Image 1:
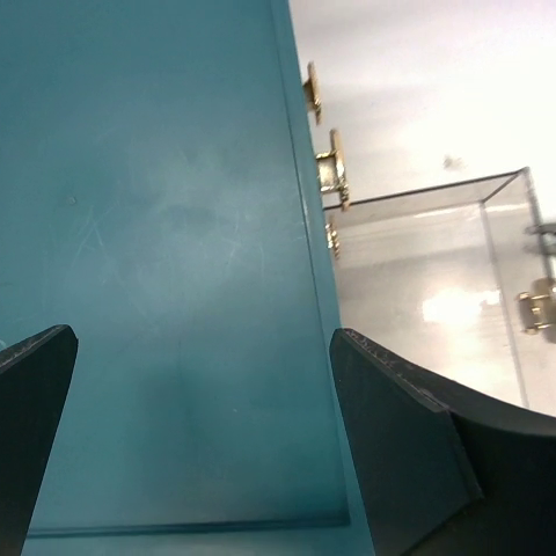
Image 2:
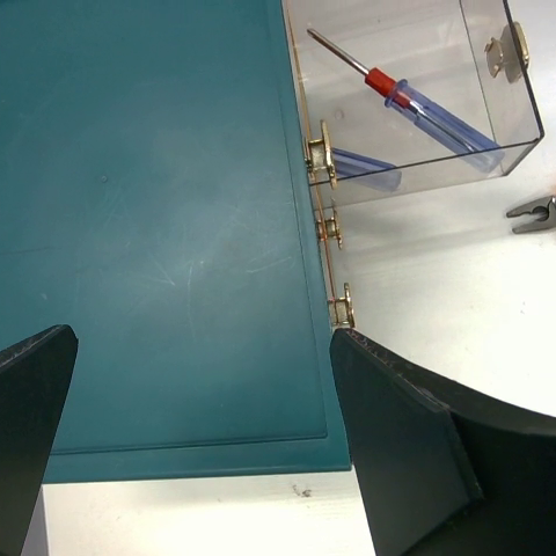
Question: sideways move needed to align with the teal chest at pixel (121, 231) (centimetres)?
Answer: left by 5.0 centimetres

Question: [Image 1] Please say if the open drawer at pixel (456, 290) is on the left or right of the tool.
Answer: right

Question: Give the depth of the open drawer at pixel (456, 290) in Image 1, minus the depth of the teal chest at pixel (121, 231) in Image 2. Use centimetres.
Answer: 12.8 centimetres

